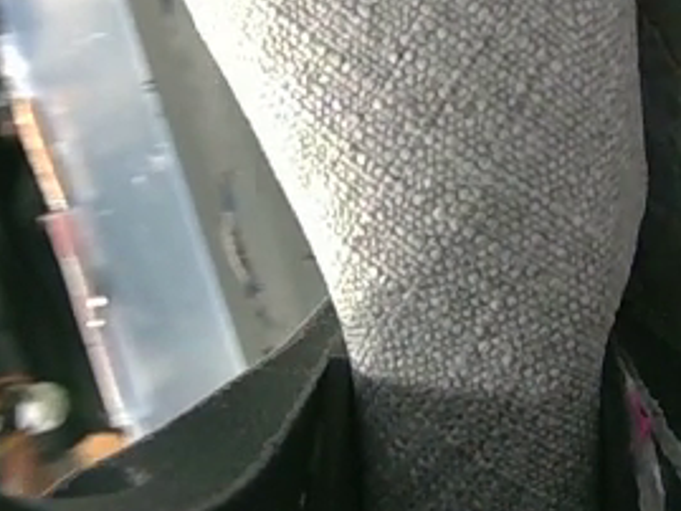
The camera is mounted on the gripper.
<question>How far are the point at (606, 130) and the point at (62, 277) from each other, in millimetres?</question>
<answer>It comes to 1031 millimetres.</answer>
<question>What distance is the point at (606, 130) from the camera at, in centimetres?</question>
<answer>It's about 9.6 centimetres away.</answer>
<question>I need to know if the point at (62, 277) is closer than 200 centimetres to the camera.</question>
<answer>yes</answer>
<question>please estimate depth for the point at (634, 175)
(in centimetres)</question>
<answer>The point at (634, 175) sits about 10.3 centimetres away.</answer>
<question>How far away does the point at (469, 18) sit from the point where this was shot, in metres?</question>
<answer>It's about 0.088 metres away.</answer>
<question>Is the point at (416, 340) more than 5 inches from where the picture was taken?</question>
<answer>no</answer>
